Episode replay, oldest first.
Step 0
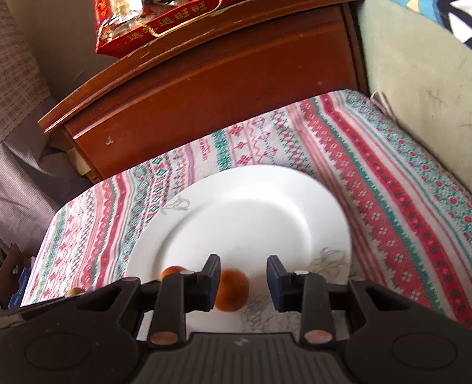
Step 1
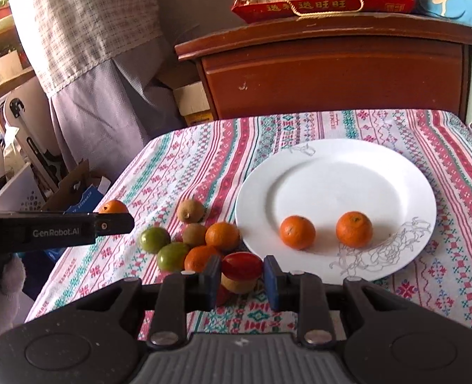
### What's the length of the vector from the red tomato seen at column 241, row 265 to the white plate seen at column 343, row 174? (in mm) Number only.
196

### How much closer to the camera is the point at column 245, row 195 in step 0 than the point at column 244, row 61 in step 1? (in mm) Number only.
120

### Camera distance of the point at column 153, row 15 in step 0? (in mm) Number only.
412

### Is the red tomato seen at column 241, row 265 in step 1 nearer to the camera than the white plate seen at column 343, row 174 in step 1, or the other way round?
red tomato

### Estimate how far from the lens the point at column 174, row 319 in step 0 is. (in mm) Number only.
65

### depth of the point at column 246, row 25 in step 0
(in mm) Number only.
258

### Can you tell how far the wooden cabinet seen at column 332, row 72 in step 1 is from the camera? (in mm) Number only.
349

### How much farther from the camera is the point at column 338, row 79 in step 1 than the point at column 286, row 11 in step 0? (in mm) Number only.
108

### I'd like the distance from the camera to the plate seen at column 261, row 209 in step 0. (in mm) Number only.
241

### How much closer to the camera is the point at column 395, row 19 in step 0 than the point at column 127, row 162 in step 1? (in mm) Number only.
461

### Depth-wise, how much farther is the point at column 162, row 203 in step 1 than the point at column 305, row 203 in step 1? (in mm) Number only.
66

